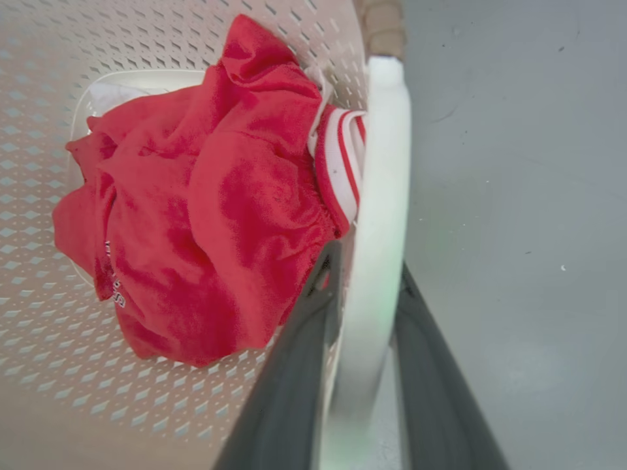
Which object, the point at (611, 437) or the point at (254, 38), has more distance to the camera?
point at (611, 437)
From the camera, how far is the point at (590, 136) in cm? Round it.
20
the depth at the point at (270, 156) in cm? Round it.
18
what's the real distance the point at (490, 365) to the point at (270, 156)
Report lengths in cm. Round it.
23
Please tell me the depth of the point at (490, 365) as seen from the camera. Report lengths in cm. Round it.
24
what depth is the point at (122, 324) at
Report lengths in cm. Round it.
23
How far is the point at (611, 437) to the point at (69, 252) in cm? Round it.
45
